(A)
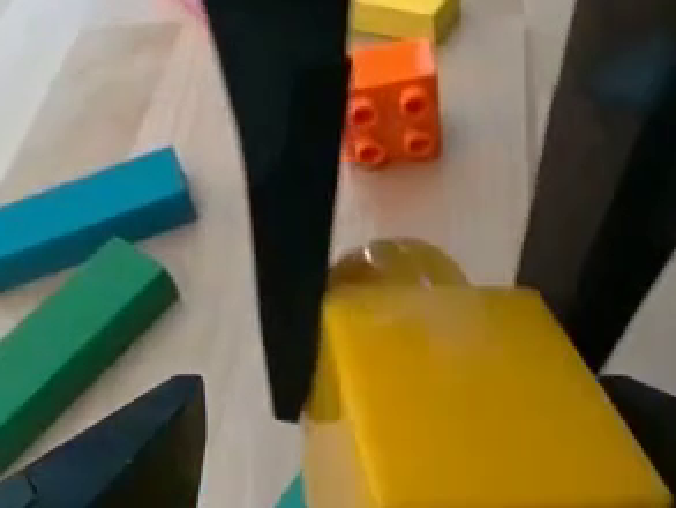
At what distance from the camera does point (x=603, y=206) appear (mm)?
~93 millimeters
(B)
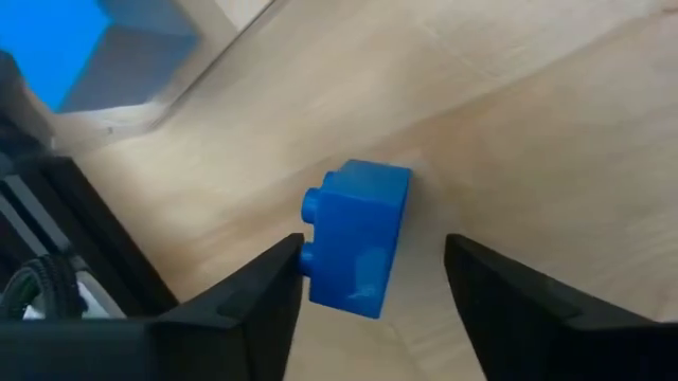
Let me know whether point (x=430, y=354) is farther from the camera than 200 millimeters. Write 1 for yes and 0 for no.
0
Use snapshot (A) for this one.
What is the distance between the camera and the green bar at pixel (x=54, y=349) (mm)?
~205 millimeters
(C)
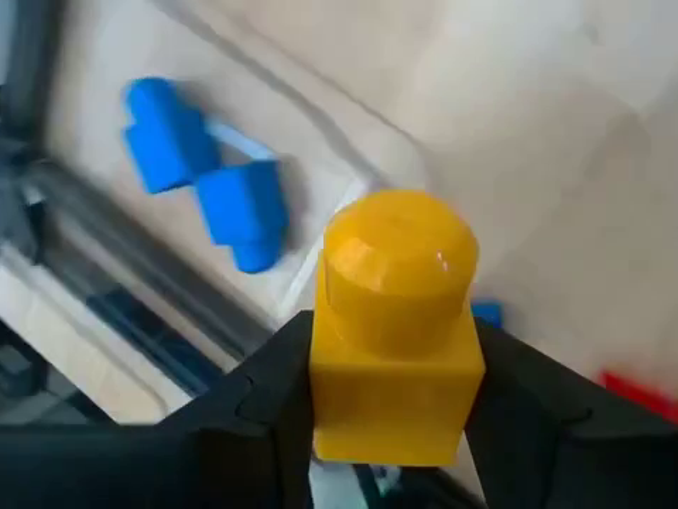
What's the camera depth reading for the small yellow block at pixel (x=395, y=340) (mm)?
~77 millimeters
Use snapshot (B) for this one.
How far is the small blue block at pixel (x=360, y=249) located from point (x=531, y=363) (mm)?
~41 millimeters
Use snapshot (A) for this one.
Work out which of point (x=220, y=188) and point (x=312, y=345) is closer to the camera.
point (x=312, y=345)
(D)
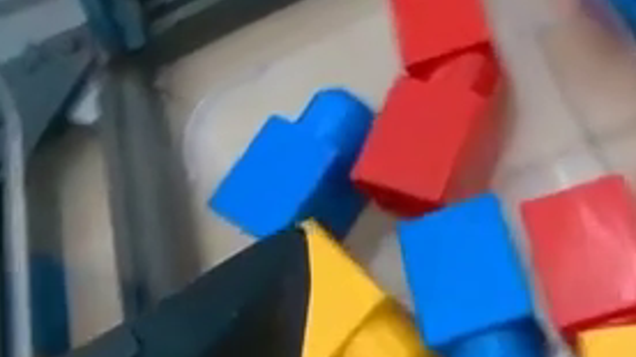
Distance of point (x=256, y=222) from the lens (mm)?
~245 millimeters
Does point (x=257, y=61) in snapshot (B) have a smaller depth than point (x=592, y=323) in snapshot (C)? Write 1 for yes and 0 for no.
1
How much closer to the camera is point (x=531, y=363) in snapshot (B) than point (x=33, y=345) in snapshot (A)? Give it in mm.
141 millimeters
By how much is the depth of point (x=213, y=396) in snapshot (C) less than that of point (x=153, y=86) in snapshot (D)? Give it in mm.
256 millimeters
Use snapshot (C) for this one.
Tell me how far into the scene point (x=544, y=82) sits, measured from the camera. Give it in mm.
~196 millimeters
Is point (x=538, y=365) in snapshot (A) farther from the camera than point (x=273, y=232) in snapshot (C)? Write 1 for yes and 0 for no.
0
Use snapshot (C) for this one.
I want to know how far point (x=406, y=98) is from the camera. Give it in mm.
~221 millimeters
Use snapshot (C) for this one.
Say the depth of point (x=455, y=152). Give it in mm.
~219 millimeters
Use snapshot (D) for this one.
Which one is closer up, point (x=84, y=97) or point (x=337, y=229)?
point (x=337, y=229)
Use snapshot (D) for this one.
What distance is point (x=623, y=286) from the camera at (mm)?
~189 millimeters
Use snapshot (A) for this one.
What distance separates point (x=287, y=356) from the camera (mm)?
~98 millimeters
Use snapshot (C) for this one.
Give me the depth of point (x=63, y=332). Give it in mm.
~391 millimeters
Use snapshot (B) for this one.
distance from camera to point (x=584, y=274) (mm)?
~98 millimeters
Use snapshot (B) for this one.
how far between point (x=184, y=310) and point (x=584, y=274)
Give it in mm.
~106 millimeters
